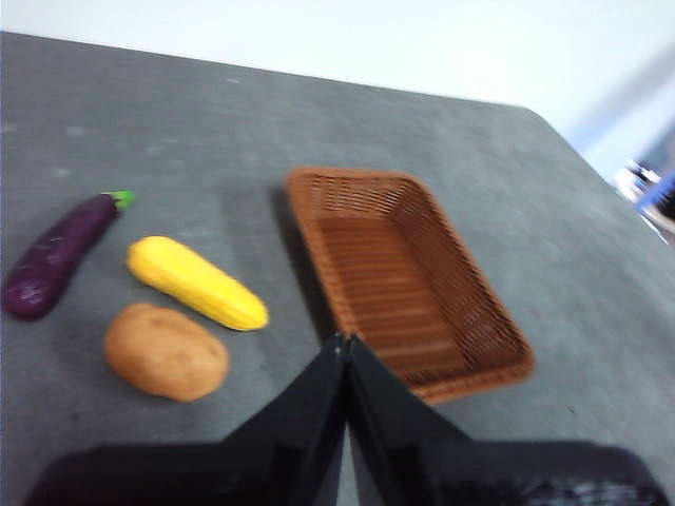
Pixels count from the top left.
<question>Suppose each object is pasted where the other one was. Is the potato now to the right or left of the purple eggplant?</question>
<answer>left</answer>
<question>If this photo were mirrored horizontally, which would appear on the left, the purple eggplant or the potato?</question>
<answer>the potato</answer>
